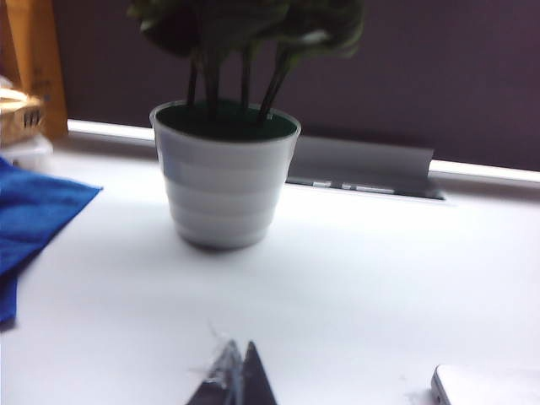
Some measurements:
The laptop at (486, 384) — how far ahead of the fingertips along the approach axis, in inches? Roughly is fine.
5 inches more.

In the left-right direction, how far is the blue cloth at (34, 218) from the fingers, in inches? Roughly is fine.
It's 10 inches left.

What is the remaining forward travel for the fingers to reach the blue cloth at (34, 218), in inches? Roughly is fine.
12 inches in the pointing direction.

Should the jaws be shifted right to match up with the laptop at (486, 384)? (yes/no)
yes

